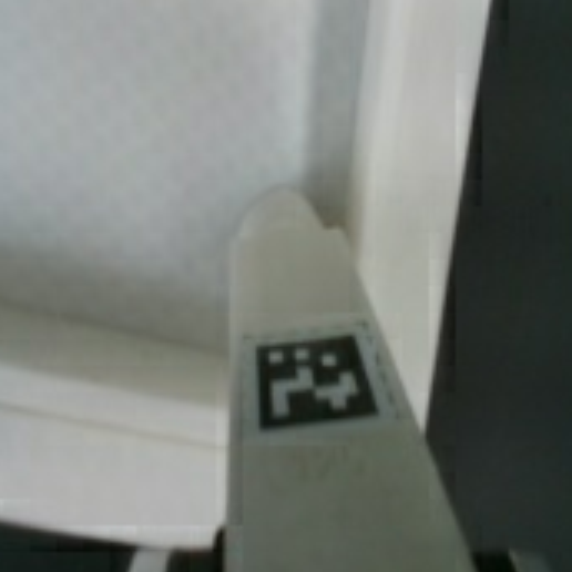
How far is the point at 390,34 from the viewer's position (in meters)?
0.141

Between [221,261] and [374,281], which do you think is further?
[221,261]

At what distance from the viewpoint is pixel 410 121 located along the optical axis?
14.7 centimetres

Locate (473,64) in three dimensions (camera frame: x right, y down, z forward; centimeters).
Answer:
(5.2, -3.4, 14.5)

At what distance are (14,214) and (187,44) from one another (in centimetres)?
6.2

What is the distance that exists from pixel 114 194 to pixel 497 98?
0.126 m

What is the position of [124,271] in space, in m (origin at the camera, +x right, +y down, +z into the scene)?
(-0.053, -0.003, 0.173)

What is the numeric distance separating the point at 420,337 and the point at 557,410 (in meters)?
0.075

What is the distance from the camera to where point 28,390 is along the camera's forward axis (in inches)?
5.99

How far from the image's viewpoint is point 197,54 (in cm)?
16.3

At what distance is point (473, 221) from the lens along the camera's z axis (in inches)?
7.14

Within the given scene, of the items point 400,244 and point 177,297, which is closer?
point 400,244

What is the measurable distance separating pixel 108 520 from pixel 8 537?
0.054 meters

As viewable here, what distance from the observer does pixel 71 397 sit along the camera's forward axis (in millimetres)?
154

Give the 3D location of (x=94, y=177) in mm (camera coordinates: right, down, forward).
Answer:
(-60, -19, 168)

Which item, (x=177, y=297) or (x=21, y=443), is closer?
(x=21, y=443)

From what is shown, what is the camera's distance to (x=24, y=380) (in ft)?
0.497

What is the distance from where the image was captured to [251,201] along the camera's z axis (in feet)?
0.565

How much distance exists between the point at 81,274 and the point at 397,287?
0.101 m

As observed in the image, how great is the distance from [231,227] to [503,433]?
11.2cm

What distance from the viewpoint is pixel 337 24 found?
16.4cm
